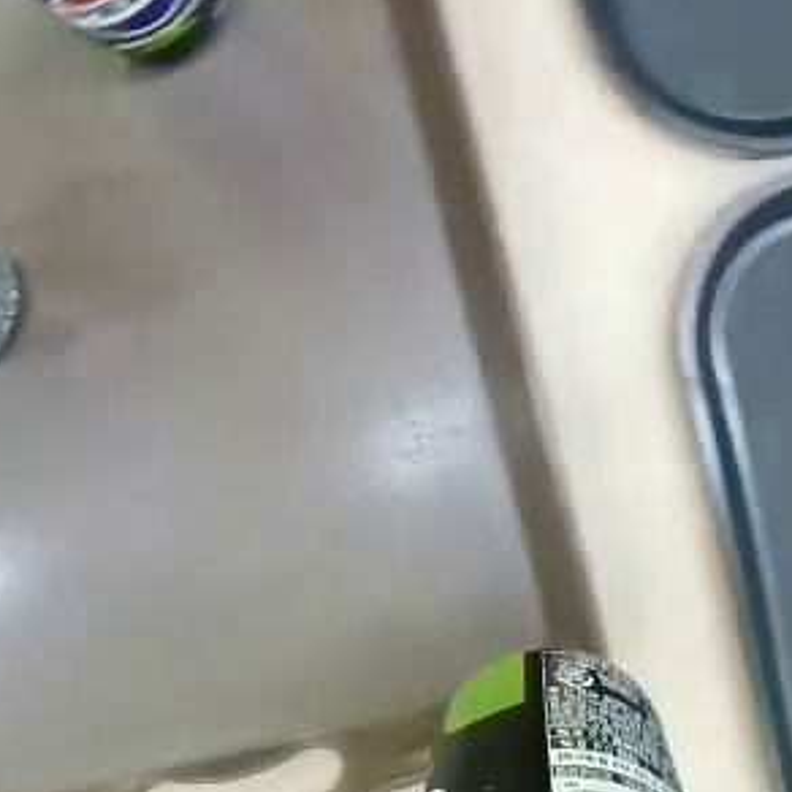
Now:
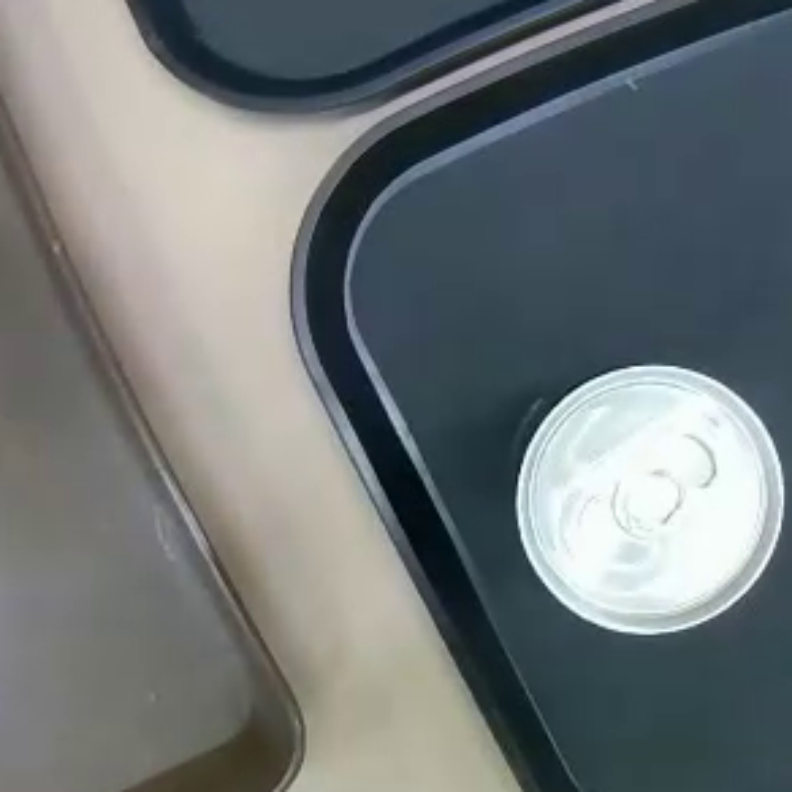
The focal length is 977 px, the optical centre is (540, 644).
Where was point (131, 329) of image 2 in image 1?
[510, 289]
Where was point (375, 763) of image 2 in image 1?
hidden
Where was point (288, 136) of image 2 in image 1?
[689, 159]
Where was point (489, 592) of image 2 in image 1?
[778, 596]
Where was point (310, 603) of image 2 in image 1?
[619, 575]
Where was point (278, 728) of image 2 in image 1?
hidden
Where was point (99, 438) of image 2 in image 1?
[457, 379]
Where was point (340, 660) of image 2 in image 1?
[632, 631]
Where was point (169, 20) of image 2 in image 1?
[600, 24]
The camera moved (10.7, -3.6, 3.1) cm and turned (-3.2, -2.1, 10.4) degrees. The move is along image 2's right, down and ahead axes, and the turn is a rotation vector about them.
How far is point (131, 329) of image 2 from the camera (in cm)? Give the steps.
Same point in image 1: (510, 289)
Lens distortion: too large to triangulate
Estimated depth ≈ 28.1 cm
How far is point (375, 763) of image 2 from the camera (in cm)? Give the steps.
Same point in image 1: hidden, so can't triangulate
Estimated depth ≈ 32.5 cm
